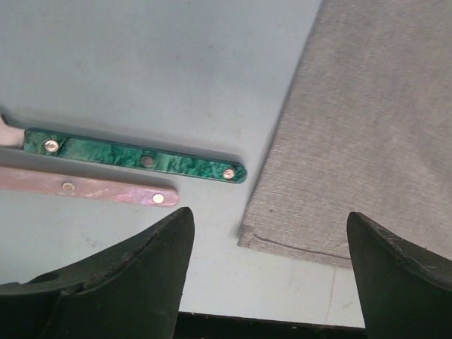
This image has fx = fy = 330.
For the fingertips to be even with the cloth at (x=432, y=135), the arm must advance 9.4 cm.
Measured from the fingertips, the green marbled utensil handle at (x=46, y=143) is 11.9 cm away.
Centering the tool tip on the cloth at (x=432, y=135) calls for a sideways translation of 11.9 cm right.
